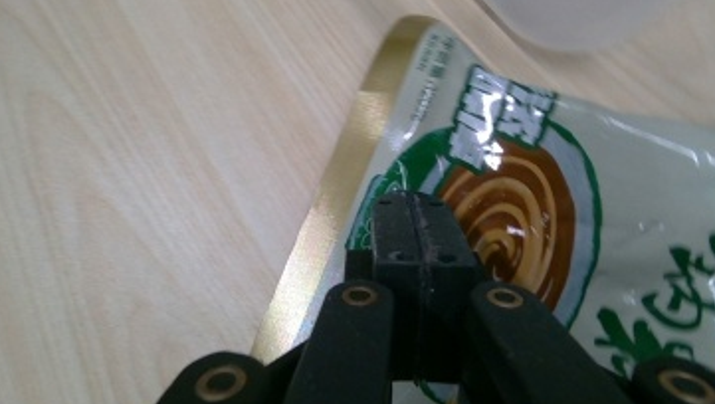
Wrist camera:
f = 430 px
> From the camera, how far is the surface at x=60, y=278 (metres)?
0.122 metres
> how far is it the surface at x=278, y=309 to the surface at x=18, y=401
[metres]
0.073 metres
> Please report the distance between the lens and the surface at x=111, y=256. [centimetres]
12.2 centimetres
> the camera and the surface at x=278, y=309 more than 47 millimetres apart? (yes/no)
yes
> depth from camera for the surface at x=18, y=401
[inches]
4.5 inches
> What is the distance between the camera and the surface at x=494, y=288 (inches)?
2.7 inches
